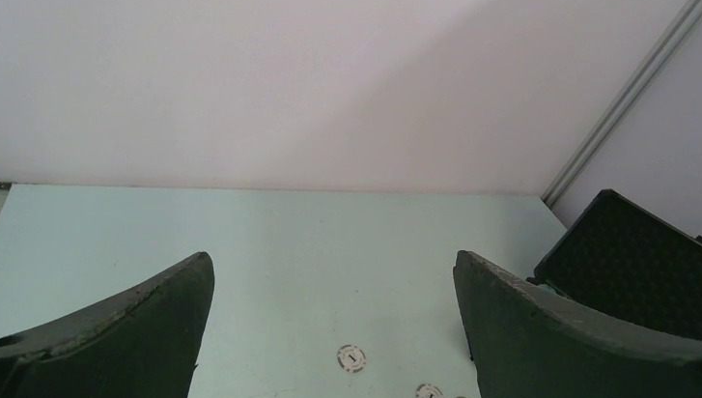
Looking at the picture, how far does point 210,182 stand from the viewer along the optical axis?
74.8cm

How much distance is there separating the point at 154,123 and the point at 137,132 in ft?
0.107

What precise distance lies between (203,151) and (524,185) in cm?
74.2

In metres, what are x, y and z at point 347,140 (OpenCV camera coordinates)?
(-0.008, -0.108, 0.773)

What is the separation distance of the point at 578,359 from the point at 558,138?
0.971 metres

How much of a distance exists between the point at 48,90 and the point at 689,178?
109.4 cm

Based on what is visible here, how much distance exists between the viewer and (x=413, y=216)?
852mm

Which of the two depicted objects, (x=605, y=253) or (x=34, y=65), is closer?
(x=34, y=65)

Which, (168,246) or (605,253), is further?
(605,253)

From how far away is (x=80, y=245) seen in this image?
23.20 inches

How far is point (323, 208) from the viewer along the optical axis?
797 millimetres

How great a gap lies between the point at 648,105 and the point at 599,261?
0.375m

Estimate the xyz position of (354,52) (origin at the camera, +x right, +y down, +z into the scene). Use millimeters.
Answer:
(5, -231, 662)

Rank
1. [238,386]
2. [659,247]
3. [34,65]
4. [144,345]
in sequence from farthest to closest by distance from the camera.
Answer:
[659,247], [34,65], [238,386], [144,345]

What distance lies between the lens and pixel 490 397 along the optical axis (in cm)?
11.5

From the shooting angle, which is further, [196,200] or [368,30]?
[196,200]

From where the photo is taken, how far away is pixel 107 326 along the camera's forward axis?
7.9 cm

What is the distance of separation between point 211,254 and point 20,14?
0.395 m

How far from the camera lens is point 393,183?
878 mm

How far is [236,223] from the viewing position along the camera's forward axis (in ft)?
2.308

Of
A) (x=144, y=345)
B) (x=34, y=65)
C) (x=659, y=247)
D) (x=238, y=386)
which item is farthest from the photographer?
(x=659, y=247)

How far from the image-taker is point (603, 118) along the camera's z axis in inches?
36.45

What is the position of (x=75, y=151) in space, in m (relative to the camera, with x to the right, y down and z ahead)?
(-0.436, -0.076, 0.639)
